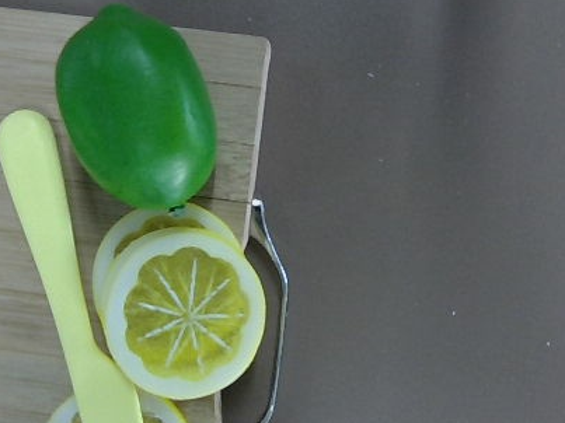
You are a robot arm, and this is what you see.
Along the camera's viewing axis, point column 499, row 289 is 265 mm out.
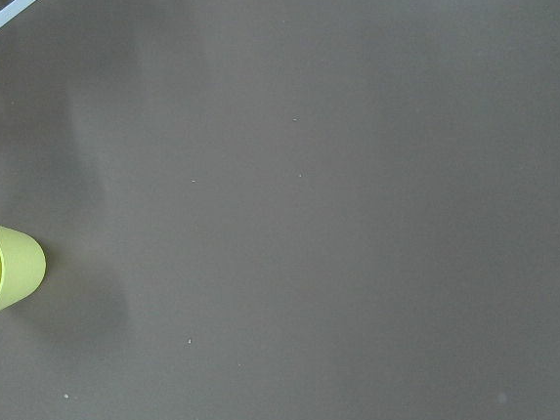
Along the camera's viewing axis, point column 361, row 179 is 385 mm out.
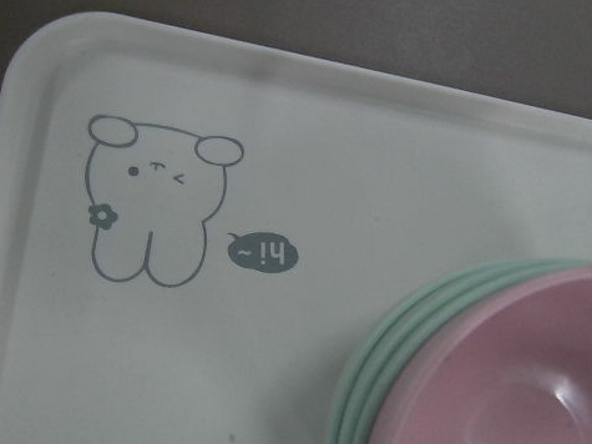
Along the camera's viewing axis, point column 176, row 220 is 228 mm out.
